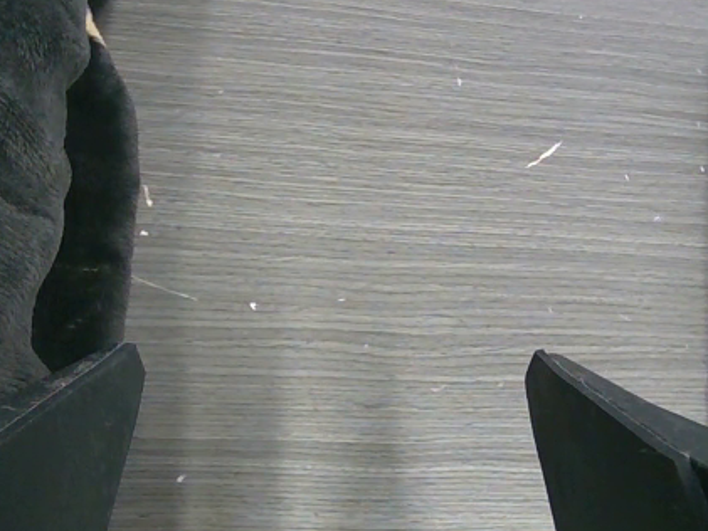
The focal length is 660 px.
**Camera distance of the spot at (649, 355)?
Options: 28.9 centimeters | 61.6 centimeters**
28.9 centimeters

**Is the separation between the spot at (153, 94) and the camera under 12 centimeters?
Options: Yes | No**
No

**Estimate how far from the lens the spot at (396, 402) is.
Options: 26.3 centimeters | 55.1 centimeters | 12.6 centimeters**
26.3 centimeters

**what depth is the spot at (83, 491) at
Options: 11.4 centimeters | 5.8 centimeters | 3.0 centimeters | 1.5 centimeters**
11.4 centimeters

